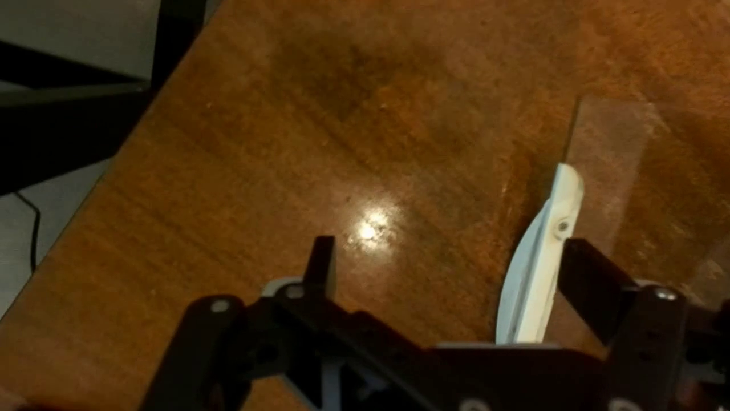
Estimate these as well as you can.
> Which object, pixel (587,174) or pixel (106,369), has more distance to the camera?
Pixel (106,369)
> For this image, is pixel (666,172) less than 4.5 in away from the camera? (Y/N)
N
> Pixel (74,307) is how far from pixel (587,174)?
14.3 in
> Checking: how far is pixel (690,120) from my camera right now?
10.1 in
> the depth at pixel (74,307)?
11.7 in
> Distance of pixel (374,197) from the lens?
10.7 in
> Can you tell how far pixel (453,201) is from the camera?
10.8 in
